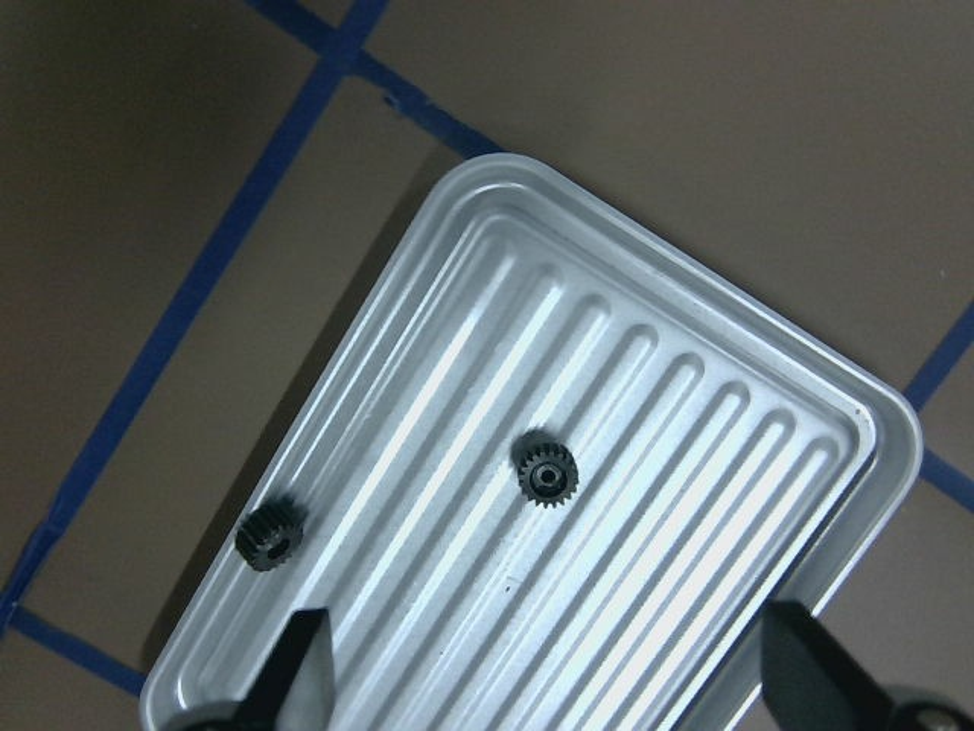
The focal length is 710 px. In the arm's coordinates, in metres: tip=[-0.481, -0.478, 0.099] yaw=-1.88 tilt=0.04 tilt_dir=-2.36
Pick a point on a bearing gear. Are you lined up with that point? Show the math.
Bearing gear: pixel (545, 468)
Going straight down, the gripper lands at: (513, 487)
Gap right in the picture ≈ 0.011 m
Gap up in the picture ≈ 0.009 m
Picture right, in the arm's axes = (cos(yaw), sin(yaw)) = (cos(-1.88), sin(-1.88)) = (-0.304, -0.953)
Picture up, in the arm's axes = (-sin(yaw), cos(yaw)) = (0.953, -0.304)
Move = gap right · picture right + gap up · picture up = 0.011 · (-0.304, -0.953) + 0.009 · (0.953, -0.304) = (0.005, -0.013) m
New position = tip + move = (-0.481, -0.478) + (0.005, -0.013) = (-0.476, -0.491) m
Length of the move = √(0.005² + (-0.013)²) = 0.014 m
Lined up (within 0.02 m)? 0.014 < 0.02, so yes
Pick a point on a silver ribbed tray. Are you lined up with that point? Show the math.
Silver ribbed tray: pixel (746, 460)
Going straight down, the gripper lands at: (513, 487)
Gap right in the picture ≈ 0.086 m
Gap up in the picture ≈ 0.007 m
Picture right, in the arm's axes = (cos(yaw), sin(yaw)) = (cos(-1.88), sin(-1.88)) = (-0.304, -0.953)
Picture up, in the arm's axes = (-sin(yaw), cos(yaw)) = (0.953, -0.304)
Move = gap right · picture right + gap up · picture up = 0.086 · (-0.304, -0.953) + 0.007 · (0.953, -0.304) = (-0.019, -0.084) m
New position = tip + move = (-0.481, -0.478) + (-0.019, -0.084) = (-0.500, -0.562) m
Length of the move = √((-0.019)² + (-0.084)²) = 0.086 m
Lined up (within 0.02 m)? 0.086 ≥ 0.02, so no
